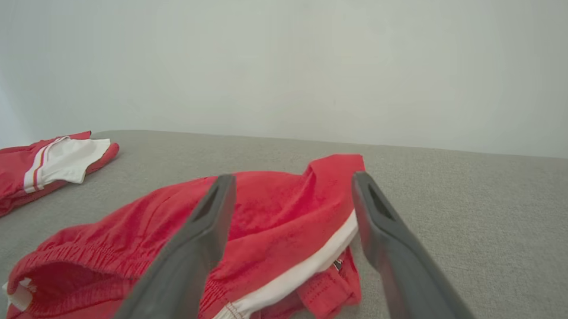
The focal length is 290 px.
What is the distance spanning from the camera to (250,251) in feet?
0.611

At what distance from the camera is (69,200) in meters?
0.376

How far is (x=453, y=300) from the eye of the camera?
2.30 inches

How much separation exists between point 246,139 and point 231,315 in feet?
1.141

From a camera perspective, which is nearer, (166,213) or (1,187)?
(166,213)

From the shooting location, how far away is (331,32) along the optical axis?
1.805 feet

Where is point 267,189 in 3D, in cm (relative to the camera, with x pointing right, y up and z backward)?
(-1.3, -2.4, -23.7)

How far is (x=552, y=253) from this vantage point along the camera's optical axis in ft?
0.703

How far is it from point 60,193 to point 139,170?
9.9 centimetres

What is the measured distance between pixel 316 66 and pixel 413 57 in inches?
7.14

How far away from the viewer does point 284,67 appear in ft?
2.006

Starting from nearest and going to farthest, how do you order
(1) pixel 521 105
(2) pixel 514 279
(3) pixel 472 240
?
1. (2) pixel 514 279
2. (3) pixel 472 240
3. (1) pixel 521 105

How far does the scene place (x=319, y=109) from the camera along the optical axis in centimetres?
62.0

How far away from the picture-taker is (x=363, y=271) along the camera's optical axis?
0.224 meters

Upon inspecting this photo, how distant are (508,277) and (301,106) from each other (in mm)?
494

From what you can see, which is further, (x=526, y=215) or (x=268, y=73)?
(x=268, y=73)

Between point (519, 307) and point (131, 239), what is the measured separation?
0.959 ft

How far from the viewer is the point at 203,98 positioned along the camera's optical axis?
0.715 meters

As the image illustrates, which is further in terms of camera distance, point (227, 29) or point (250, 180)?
point (227, 29)

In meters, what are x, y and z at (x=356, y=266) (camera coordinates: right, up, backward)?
(0.060, -0.087, -0.230)

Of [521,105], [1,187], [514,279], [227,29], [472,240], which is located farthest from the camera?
[227,29]

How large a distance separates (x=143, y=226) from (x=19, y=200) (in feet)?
0.845

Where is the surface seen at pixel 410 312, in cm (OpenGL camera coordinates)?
(2.8, -3.4, -6.0)
